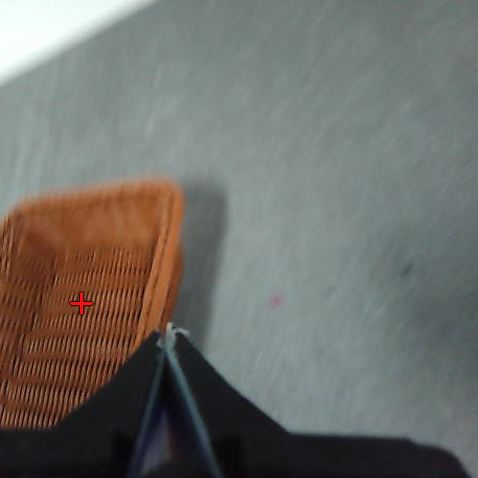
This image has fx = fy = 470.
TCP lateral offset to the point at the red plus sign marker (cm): 7.6 left
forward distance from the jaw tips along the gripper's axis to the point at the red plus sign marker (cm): 24.1
